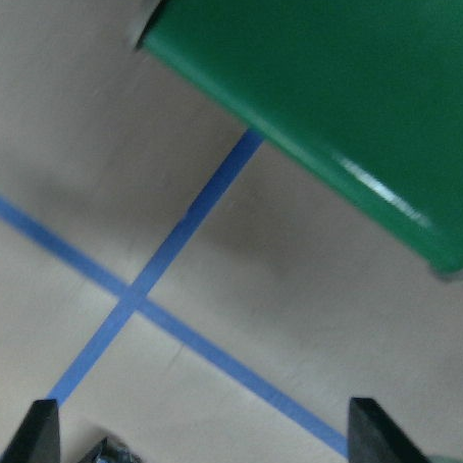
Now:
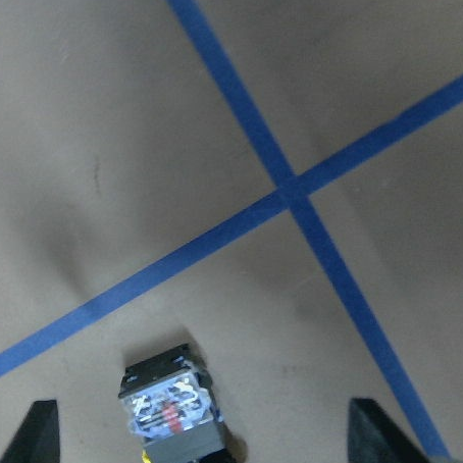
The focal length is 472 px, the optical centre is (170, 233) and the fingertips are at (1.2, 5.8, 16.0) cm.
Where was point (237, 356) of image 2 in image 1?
[149, 431]
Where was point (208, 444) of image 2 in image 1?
out of view
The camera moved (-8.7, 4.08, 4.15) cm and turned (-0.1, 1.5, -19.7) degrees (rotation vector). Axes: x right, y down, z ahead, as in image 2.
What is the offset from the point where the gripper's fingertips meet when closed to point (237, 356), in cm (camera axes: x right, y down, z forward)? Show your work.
Match in image 1: (149, 431)
Lens distortion: small
Without the rotation = (149, 431) rotated by (0.1, -1.5, 19.7) degrees = (71, 410)
Disparity in x = 71 - 237 = -166 px
Pixels from centre = 71 - 170 = -99 px
Depth = (focal length * move right - pixels from centre * move ahead) / disparity = (472 * (-8.7) - (-99) * 4.15) / (-166) = (-4106.4 - (-410.85)) / (-166) = -3695.55 / (-166) = 22.3 cm
Right of the camera = (x - centre x) * depth / focal length = (237 - 170) * 22.3 / 472 = 3.2 cm
Down from the camera = (y - centre y) * depth / focal length = (356 - 233) * 22.3 / 472 = 5.8 cm
Offset = (right, down, depth) - fingertips = (3.2, 5.8, 22.3) - (1.2, 5.8, 16.0) = (2.0, 0.0, 6.3) cm
Between the fingers? no
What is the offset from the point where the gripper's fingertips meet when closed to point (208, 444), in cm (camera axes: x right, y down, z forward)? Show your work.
Match in image 1: out of view, so can't triangulate
Depth: about 19.8 cm
Right of the camera = (x - centre x) * depth / focal length = (208 - 170) * 19.8 / 472 = 1.6 cm
Down from the camera = (y - centre y) * depth / focal length = (444 - 233) * 19.8 / 472 = 8.9 cm
Offset = (right, down, depth) - fingertips = (1.6, 8.9, 19.8) - (1.2, 5.8, 16.0) = (0.4, 3.1, 3.8) cm
Between the fingers? no
